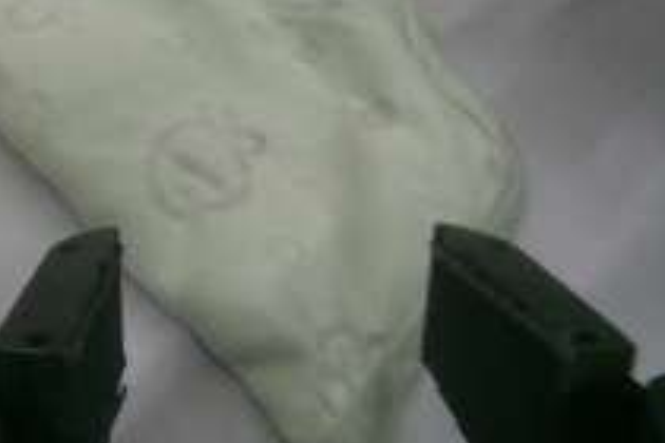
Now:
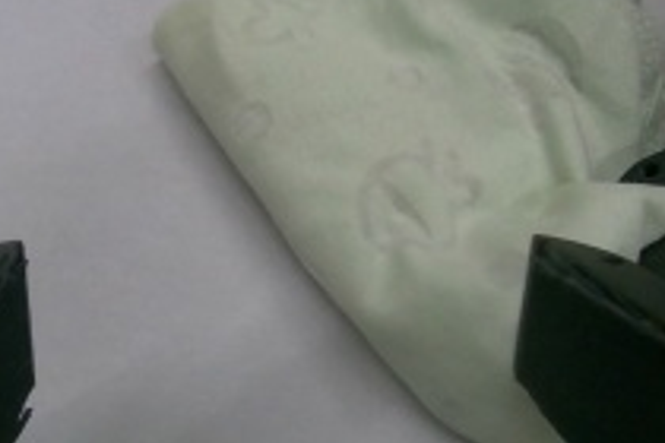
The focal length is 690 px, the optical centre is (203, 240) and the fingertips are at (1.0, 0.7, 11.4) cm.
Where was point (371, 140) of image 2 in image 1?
[151, 111]
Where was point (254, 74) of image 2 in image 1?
[26, 62]
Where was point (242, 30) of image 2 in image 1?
[5, 18]
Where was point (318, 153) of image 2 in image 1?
[101, 132]
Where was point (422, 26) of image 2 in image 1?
out of view
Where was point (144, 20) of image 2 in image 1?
out of view
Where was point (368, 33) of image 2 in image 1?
[132, 4]
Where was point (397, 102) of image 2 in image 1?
[170, 69]
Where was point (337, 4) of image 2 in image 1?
out of view
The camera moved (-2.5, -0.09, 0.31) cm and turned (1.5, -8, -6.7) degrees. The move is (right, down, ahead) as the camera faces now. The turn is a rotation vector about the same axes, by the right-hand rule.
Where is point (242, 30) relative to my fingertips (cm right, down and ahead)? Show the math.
Match in image 1: (5, 18)
Lens distortion: small
Without the rotation = (5, 18) rotated by (-1.5, 8, 6.7) degrees = (132, 28)
Parallax in x = 132 - 242 = -110 px
Pixels from centre = 132 - 203 = -71 px
Depth = (focal length * move right - pixels from centre * move ahead) / parallax = (690 * (-2.5) - (-71) * 0.31) / (-110) = (-1725 - (-22.01)) / (-110) = -1702.99 / (-110) = 15.5 cm
Right of the camera = (x - centre x) * depth / focal length = (242 - 203) * 15.5 / 690 = 0.9 cm
Down from the camera = (y - centre y) * depth / focal length = (30 - 240) * 15.5 / 690 = -4.7 cm
Offset = (right, down, depth) - fingertips = (0.9, -4.7, 15.5) - (1.0, 0.7, 11.4) = (-0.1, -5.4, 4.1) cm
Would the fingertips close on that exact spot? no
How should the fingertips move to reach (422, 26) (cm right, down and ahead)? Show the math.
Match in image 1: out of view, so can't triangulate
Depth ≈ 14.5 cm
Right of the camera = (x - centre x) * depth / focal length = (422 - 203) * 14.5 / 690 = 4.6 cm
Down from the camera = (y - centre y) * depth / focal length = (26 - 240) * 14.5 / 690 = -4.5 cm
Offset = (right, down, depth) - fingertips = (4.6, -4.5, 14.5) - (1.0, 0.7, 11.4) = (3.6, -5.2, 3.1) cm
Would the fingertips close on that exact spot? no
